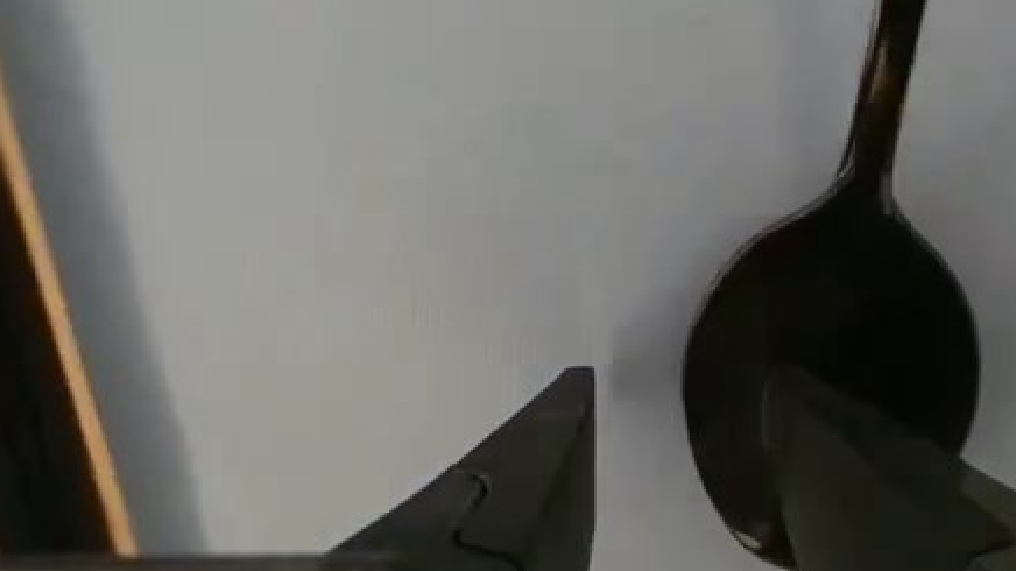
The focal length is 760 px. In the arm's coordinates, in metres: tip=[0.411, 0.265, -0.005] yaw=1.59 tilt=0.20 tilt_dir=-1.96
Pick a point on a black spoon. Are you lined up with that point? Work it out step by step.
Black spoon: at (842, 308)
Going straight down, the gripper lands at: (688, 400)
Gap right in the picture: about 0.020 m
Gap up in the picture: about 0.016 m
Picture right, in the arm's axes = (cos(yaw), sin(yaw)) = (cos(1.59), sin(1.59)) = (-0.019, 1.000)
Picture up, in the arm's axes = (-sin(yaw), cos(yaw)) = (-1.000, -0.019)
Move = gap right * picture right + gap up * picture up = 0.020 * (-0.019, 1.000) + 0.016 * (-1.000, -0.019) = (-0.016, 0.020) m
Target = tip + move = (0.411, 0.265) + (-0.016, 0.020) = (0.395, 0.285) m
Length of the move = sqrt((-0.016)^2 + 0.020^2) = 0.026 m
Lined up (within 0.02 m)? 0.026 >= 0.02, so no
